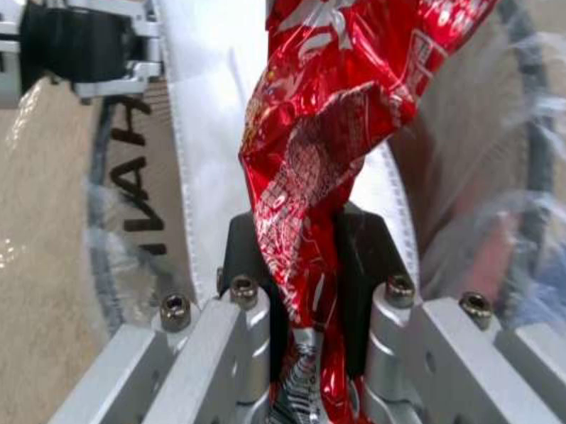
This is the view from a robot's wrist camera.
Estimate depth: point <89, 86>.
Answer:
17.6 centimeters
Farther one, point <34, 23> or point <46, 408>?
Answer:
point <46, 408>
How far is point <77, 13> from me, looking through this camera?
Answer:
16.3 centimeters
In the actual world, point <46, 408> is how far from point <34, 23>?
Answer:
50.9 centimeters
